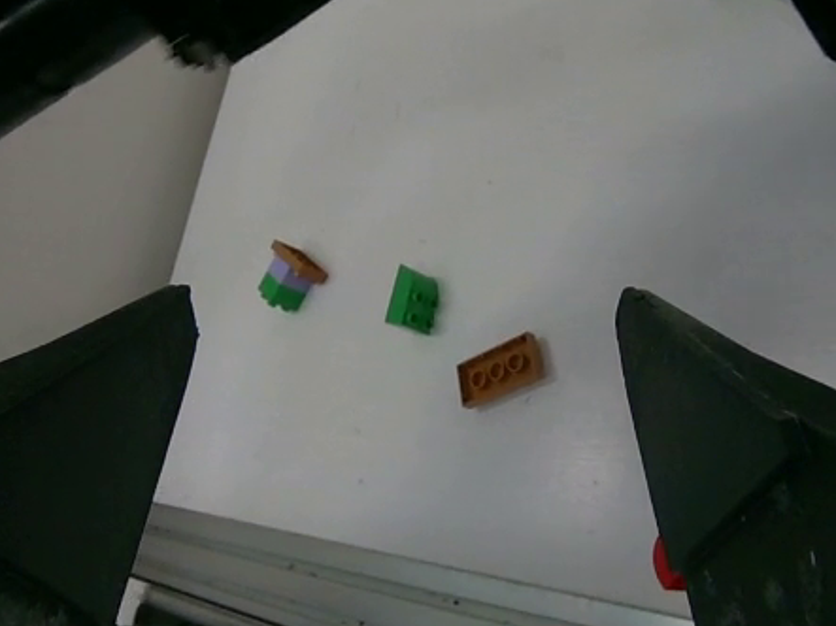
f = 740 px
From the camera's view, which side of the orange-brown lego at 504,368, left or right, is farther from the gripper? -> Right
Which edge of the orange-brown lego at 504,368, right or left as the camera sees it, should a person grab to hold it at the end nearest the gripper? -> Left
